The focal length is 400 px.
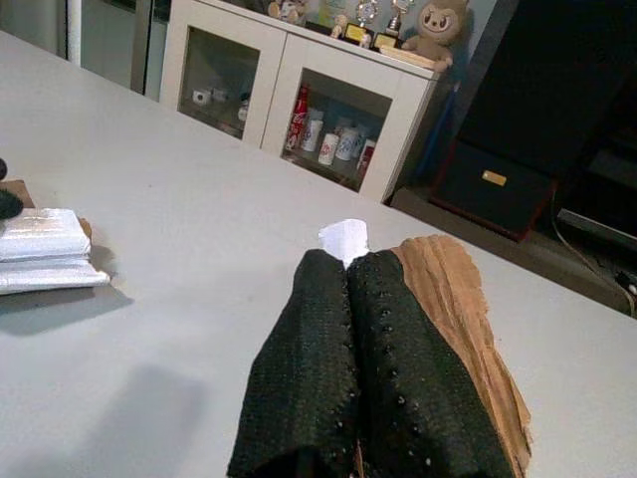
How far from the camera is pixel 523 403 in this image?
0.097m

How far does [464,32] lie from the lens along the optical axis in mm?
1097

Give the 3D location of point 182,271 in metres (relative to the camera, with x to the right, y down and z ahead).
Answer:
(-0.106, 0.028, 0.313)

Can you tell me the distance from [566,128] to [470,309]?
0.870 m

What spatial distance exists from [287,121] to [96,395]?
89.9 cm

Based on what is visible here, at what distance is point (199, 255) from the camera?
1.108ft

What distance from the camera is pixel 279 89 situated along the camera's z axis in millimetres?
1005

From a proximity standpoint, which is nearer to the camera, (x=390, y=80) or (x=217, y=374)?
(x=217, y=374)

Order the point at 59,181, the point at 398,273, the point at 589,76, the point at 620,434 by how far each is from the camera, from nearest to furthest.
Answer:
the point at 398,273, the point at 620,434, the point at 59,181, the point at 589,76

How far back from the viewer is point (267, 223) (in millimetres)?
420

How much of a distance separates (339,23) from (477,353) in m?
1.207

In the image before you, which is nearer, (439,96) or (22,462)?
(22,462)

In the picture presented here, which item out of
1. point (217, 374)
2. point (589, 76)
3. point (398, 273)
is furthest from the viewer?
point (589, 76)

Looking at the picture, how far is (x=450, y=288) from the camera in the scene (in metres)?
0.128

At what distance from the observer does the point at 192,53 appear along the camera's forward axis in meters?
1.097

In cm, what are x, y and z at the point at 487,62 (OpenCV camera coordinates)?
(44.7, -45.9, 105.3)

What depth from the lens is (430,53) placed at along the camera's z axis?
42.40 inches

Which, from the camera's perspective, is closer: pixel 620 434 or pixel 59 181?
pixel 620 434

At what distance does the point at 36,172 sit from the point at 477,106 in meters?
0.813

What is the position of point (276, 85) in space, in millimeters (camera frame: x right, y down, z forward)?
(-106, -378, 1005)

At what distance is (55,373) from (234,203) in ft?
0.851

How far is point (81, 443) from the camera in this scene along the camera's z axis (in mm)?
183

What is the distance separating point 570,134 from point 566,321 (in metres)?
0.555
